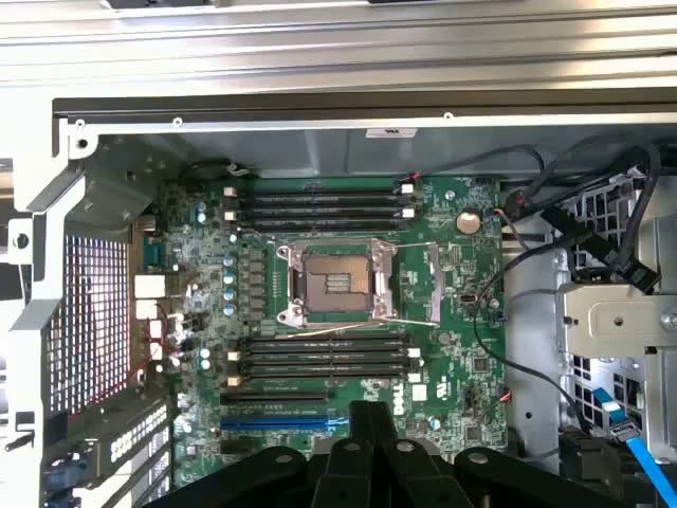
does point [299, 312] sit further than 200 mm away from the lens yes
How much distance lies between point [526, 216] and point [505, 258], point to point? 41 mm
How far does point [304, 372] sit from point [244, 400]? 55 mm
